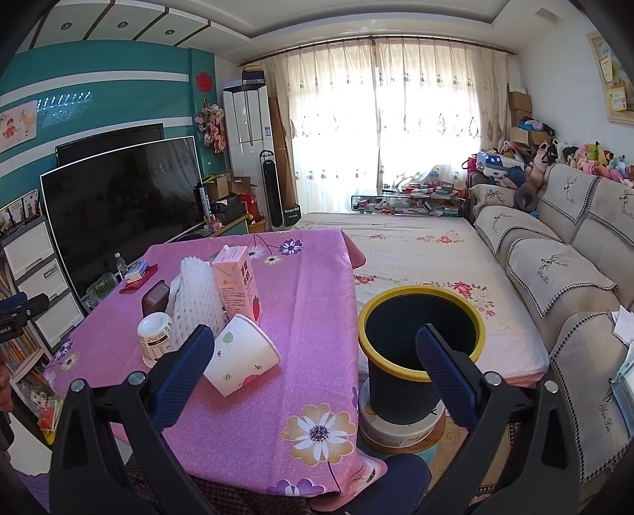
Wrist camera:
the tipped paper cup at x=243, y=355 distance to camera: 0.240m.
the round tin at x=396, y=428 distance to camera: 0.412m.
the yellow-rimmed bin at x=394, y=333 distance to camera: 0.481m.
the point at x=346, y=260 distance to camera: 0.509m.
the point at x=295, y=97 distance to camera: 2.447m.
